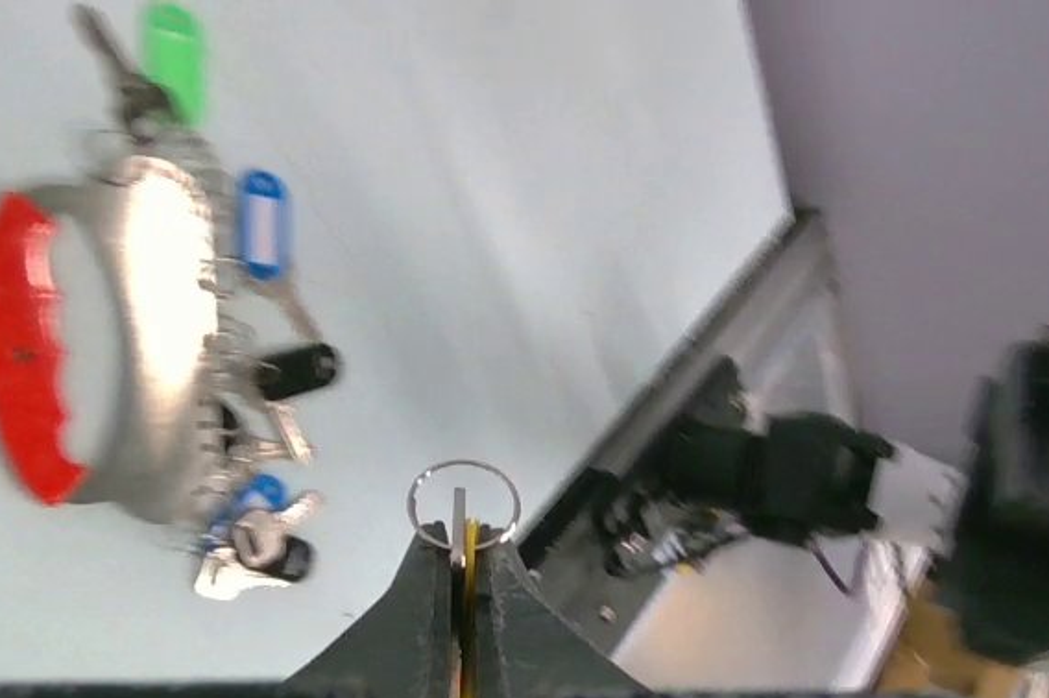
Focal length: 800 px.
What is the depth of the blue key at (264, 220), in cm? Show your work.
Physical size ≈ 4.9 cm
Edges: (264, 170), (264, 279)
Size in pixels = 279 - 170 = 109 px
Depth = focal length · physical size / size in pixels = 800 · 4.9 / 109 = 36.0 cm
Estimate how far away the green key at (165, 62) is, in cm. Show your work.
Physical size ≈ 2.6 cm
Edges: (141, 62), (205, 62)
Size in pixels = 205 - 141 = 64 px
Depth = focal length · physical size / size in pixels = 800 · 2.6 / 64 = 32.5 cm
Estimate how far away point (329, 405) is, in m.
0.40
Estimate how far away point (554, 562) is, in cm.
53.0
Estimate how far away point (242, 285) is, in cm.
36.0
